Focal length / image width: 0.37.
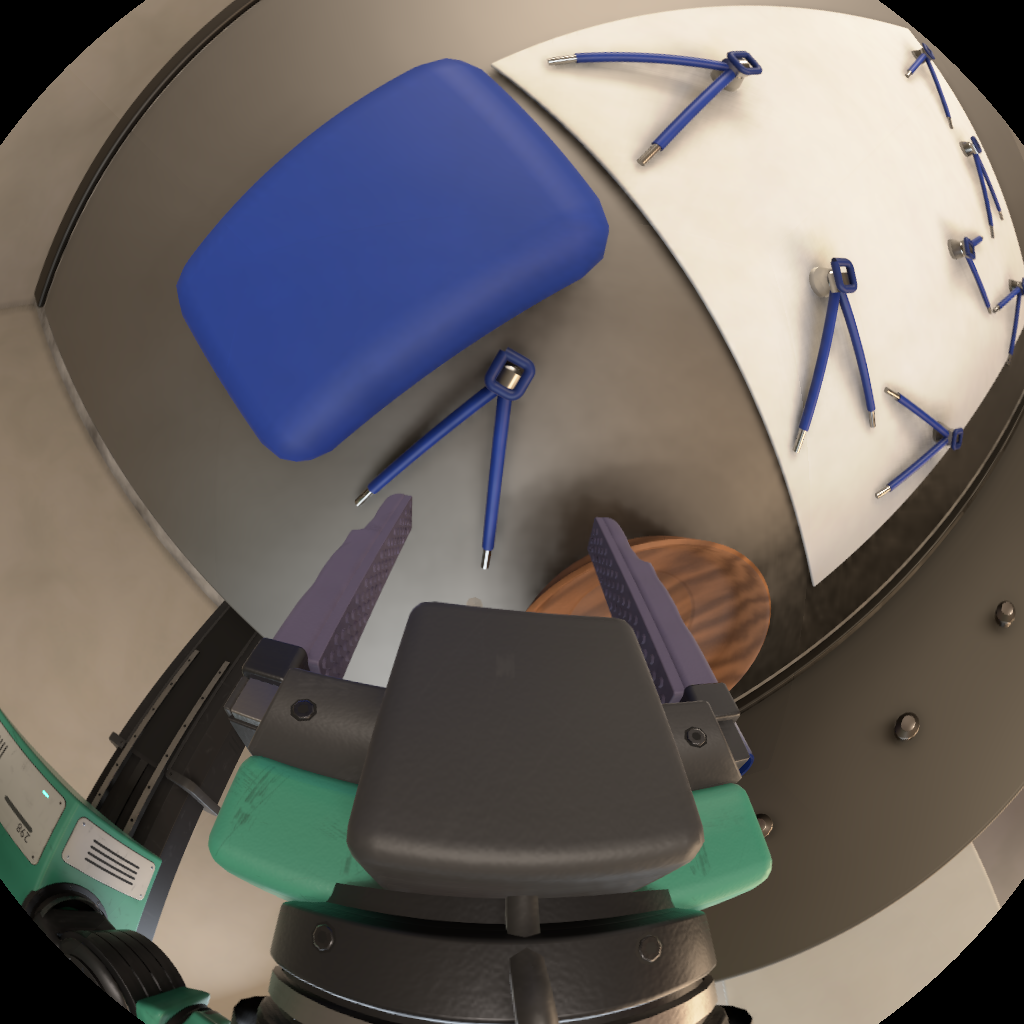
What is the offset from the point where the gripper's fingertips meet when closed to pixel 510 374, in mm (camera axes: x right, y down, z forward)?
(4, -74, 13)

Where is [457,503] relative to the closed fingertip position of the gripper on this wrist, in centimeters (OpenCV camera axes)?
(-3.0, -1.0, 7.2)

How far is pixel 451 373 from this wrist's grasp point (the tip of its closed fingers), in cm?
9.8

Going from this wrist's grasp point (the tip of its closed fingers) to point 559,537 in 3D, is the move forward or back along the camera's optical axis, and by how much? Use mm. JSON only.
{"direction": "forward", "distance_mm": 82}

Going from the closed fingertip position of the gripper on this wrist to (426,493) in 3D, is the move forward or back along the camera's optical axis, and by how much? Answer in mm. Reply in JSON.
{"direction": "forward", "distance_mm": 69}

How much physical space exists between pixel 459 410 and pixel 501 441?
29 millimetres

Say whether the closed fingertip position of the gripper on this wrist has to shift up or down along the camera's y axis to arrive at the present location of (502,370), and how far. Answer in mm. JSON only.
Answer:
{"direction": "up", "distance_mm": 76}

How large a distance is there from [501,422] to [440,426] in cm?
3.4

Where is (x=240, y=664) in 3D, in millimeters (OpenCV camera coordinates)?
(-453, 254, 484)

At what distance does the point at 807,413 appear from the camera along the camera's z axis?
0.646 feet

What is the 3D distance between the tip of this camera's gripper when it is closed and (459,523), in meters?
0.083

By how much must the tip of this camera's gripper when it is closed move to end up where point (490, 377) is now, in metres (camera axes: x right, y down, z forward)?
(-0.006, -0.071, 0.011)

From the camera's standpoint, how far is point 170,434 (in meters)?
0.214

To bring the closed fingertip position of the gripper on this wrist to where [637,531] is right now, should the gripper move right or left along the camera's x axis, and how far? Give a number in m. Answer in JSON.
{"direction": "right", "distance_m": 0.090}

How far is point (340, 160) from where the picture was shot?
106 millimetres

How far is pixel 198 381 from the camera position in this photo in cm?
19.9

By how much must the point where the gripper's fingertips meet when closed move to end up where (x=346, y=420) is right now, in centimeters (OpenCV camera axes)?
(-7.7, -5.0, 0.2)

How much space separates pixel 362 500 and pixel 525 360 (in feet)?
0.443

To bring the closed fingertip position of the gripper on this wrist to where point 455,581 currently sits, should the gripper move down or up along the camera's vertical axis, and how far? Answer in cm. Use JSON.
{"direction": "down", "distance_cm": 4.5}

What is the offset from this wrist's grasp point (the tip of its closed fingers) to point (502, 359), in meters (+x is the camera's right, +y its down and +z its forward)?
(0.000, -0.080, 0.008)
